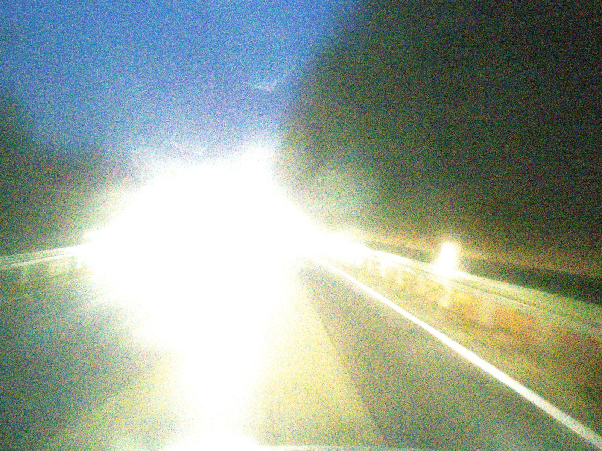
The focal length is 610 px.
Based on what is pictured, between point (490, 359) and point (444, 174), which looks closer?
point (490, 359)

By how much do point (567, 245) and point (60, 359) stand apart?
771 centimetres

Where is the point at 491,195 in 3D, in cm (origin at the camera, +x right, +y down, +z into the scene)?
(532, -80, 1699)

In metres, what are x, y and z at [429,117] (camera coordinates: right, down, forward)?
(6.05, -4.86, 28.64)

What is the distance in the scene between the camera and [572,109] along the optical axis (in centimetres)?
1491

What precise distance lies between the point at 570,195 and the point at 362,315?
17.0 ft

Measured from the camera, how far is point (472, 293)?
11.3m

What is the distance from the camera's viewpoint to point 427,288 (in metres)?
13.5

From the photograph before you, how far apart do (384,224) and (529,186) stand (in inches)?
463

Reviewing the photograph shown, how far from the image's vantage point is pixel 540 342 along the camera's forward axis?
7550 mm

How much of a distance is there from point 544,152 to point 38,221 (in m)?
46.6

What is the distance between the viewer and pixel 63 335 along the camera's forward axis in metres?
8.18

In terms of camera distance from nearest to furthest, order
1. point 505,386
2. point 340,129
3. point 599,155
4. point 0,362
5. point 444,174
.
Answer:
point 505,386, point 0,362, point 599,155, point 444,174, point 340,129

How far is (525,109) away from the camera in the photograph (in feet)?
59.1

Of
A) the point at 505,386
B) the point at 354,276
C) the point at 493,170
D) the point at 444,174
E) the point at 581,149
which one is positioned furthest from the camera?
the point at 444,174

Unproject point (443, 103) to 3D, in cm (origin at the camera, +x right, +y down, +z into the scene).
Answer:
(563, -457, 2391)

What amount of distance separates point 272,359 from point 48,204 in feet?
186

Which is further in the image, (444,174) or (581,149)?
(444,174)

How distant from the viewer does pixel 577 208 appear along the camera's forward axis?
11.1 metres

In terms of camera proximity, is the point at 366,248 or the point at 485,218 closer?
the point at 485,218

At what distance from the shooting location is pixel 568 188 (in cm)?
1259

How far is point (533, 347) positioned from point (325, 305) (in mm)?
4381

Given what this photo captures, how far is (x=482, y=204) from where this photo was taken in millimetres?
16705
